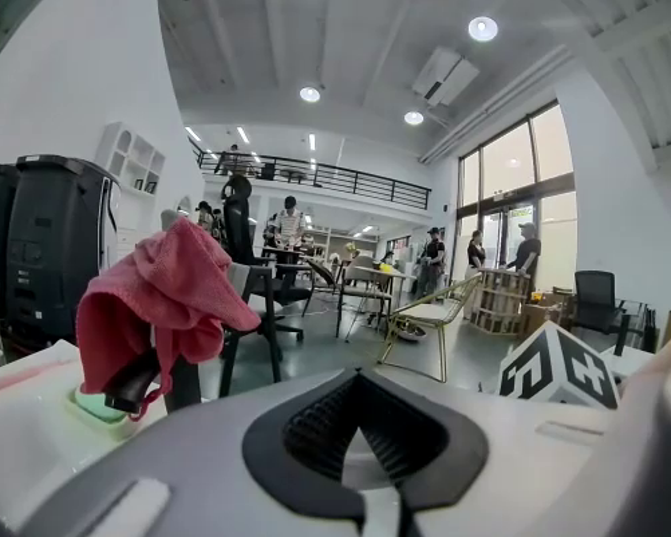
Report the depth value at the point at x=318, y=197. (in feet) Round it.
Answer: 19 ft.
What distance separates the point at x=501, y=142 from the camera, in feet? Round it.
Answer: 11 ft.
What's the distance from my viewpoint to the point at x=374, y=319, in feet? Round it.
Answer: 8 ft.
camera to the point at x=480, y=184 distance pls
(in feet) Round it.
Answer: 14 ft.
Which sits in front relative to the camera, the point at x=213, y=279 or the point at x=486, y=300?
Answer: The point at x=213, y=279.
Compute the depth of the point at x=375, y=196 in camera coordinates. (in feet) Round it.
Answer: 20 ft.
